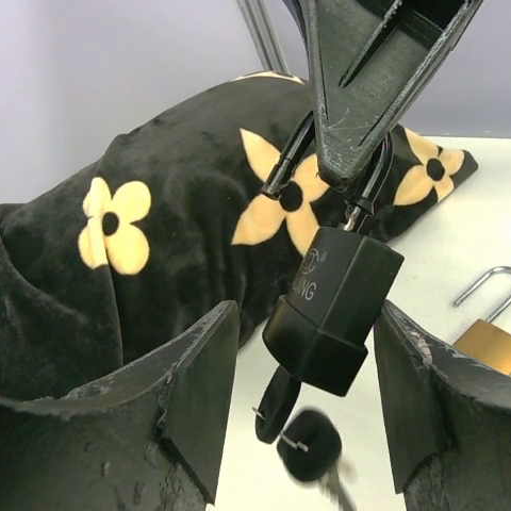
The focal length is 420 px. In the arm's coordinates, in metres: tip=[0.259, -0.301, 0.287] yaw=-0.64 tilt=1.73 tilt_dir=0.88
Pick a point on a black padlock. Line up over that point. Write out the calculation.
Black padlock: pixel (317, 329)
Spot straight below the gripper: (304, 308)
Error right in the picture ≈ 0.006 m
Error up in the picture ≈ -0.015 m
Picture right, in the arm's axes = (cos(yaw), sin(yaw)) = (cos(-0.64), sin(-0.64)) = (0.802, -0.597)
Picture up, in the arm's axes = (-sin(yaw), cos(yaw)) = (0.597, 0.802)
Move = error right × picture right + error up × picture up = 0.006 × (0.802, -0.597) + (-0.015) × (0.597, 0.802) = (-0.004, -0.016) m
Target = tip + move = (0.259, -0.301) + (-0.004, -0.016) = (0.255, -0.317) m
Distance to move = √((-0.004)² + (-0.016)²) = 0.016 m
Lined up already (within 0.02 m)? 0.016 < 0.02, so yes
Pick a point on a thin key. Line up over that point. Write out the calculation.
Thin key: pixel (331, 484)
Spot straight below the gripper: (304, 308)
Error right in the picture ≈ -0.067 m, ignoring height (the point only appears right of the landing spot because of the viewpoint)
Error up in the picture ≈ 0.040 m, ignoring height (the point only appears below the landing spot because of the viewpoint)
Picture right, in the arm's axes = (cos(yaw), sin(yaw)) = (cos(-0.64), sin(-0.64)) = (0.802, -0.597)
Picture up, in the arm's axes = (-sin(yaw), cos(yaw)) = (0.597, 0.802)
Move = error right × picture right + error up × picture up = -0.067 × (0.802, -0.597) + 0.040 × (0.597, 0.802) = (-0.030, 0.072) m
Target = tip + move = (0.259, -0.301) + (-0.030, 0.072) = (0.229, -0.229) m
Distance to move = √((-0.030)² + 0.072²) = 0.078 m
Lined up already (within 0.02 m)? 0.078 ≥ 0.02, so no
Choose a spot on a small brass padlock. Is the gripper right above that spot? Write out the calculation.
Small brass padlock: pixel (490, 345)
Spot straight below the gripper: (304, 308)
Error right in the picture ≈ 0.098 m
Error up in the picture ≈ 0.136 m, ignoring height (the point only appears below the landing spot because of the viewpoint)
Picture right, in the arm's axes = (cos(yaw), sin(yaw)) = (cos(-0.64), sin(-0.64)) = (0.802, -0.597)
Picture up, in the arm's axes = (-sin(yaw), cos(yaw)) = (0.597, 0.802)
Move = error right × picture right + error up × picture up = 0.098 × (0.802, -0.597) + 0.136 × (0.597, 0.802) = (0.160, 0.051) m
Target = tip + move = (0.259, -0.301) + (0.160, 0.051) = (0.419, -0.250) m
Distance to move = √(0.160² + 0.051²) = 0.168 m
Lined up (within 0.02 m)? 0.168 ≥ 0.02, so no
